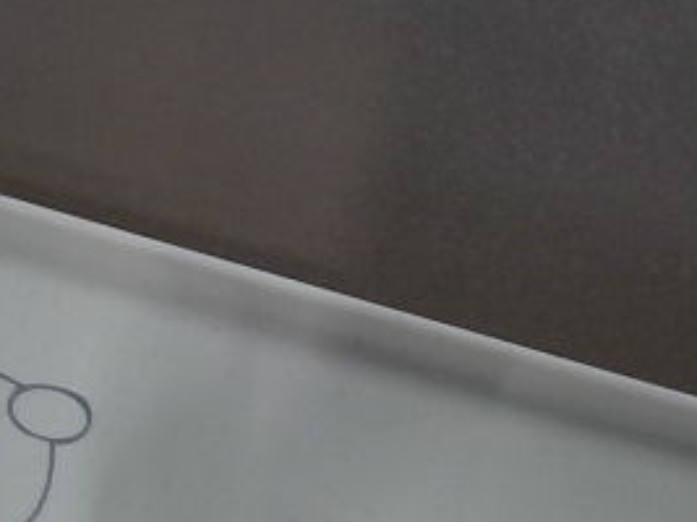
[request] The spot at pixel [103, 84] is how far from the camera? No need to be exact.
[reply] 0.27 m
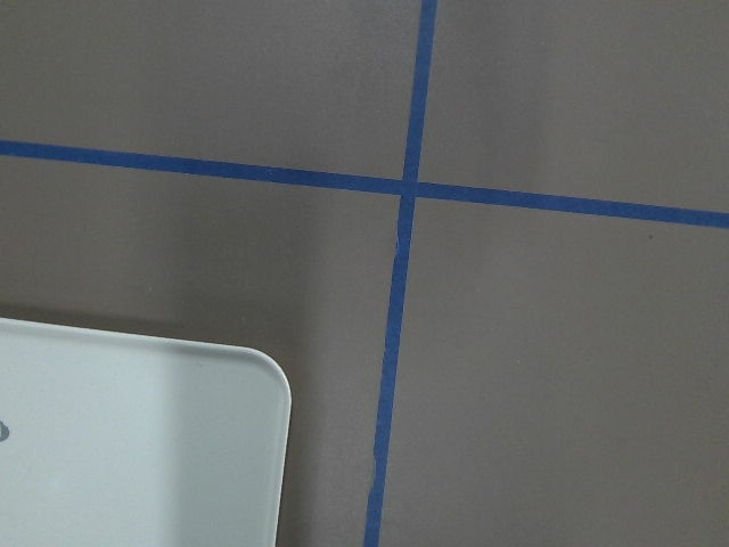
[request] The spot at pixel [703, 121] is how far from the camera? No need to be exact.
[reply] 0.35 m
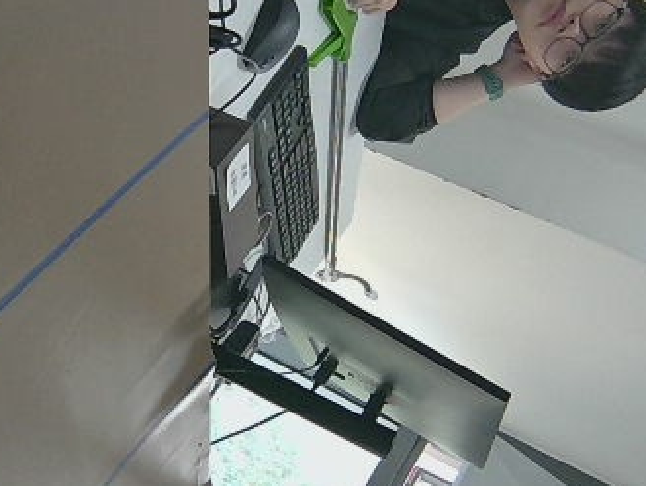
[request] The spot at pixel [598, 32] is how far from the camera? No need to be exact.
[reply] 1.45 m
